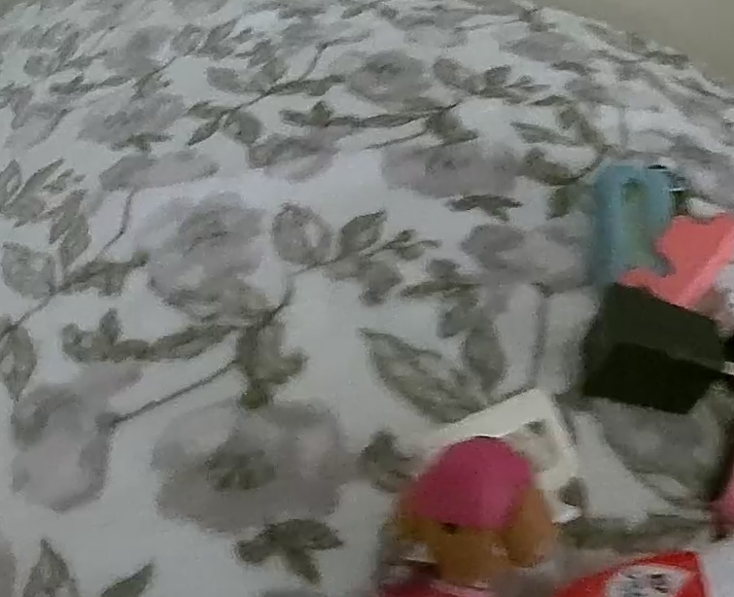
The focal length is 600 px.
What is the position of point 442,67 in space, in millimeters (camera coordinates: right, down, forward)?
(56, -164, 397)

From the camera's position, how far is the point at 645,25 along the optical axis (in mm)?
468

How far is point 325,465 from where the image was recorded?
21.2 centimetres

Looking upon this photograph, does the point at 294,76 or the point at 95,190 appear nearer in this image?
the point at 95,190

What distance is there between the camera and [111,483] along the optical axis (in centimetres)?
20.6

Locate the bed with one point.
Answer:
(87, 373)

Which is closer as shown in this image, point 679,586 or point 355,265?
point 679,586

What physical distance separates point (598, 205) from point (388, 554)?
0.187m

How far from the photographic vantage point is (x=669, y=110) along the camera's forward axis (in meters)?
0.381

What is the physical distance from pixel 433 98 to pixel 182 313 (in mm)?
216

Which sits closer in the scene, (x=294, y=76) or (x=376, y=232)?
(x=376, y=232)

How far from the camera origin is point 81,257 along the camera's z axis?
0.935ft

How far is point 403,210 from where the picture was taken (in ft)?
0.968

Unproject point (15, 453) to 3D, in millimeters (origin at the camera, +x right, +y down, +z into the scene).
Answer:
(-148, 59, 214)

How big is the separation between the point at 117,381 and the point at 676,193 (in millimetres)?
286

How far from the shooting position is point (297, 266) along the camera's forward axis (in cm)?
27.3

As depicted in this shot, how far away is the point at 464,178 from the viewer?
31.1 cm

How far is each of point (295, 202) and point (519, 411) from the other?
0.161m
